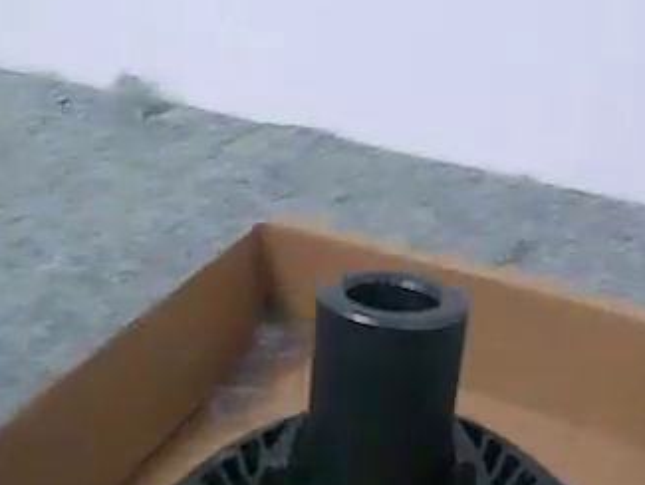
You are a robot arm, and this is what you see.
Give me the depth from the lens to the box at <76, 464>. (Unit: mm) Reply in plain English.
Measured from the camera, the box at <76, 464> is 214 millimetres away.
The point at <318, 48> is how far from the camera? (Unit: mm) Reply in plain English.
The depth of the point at <318, 48> is 400 millimetres.
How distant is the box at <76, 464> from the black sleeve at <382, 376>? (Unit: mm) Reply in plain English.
A string stretched from the black sleeve at <382, 376> to the box at <76, 464> would measure 137 millimetres.
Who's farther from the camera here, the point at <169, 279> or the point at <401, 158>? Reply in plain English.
Between the point at <169, 279> and the point at <401, 158>, the one lying at greater depth is the point at <401, 158>.
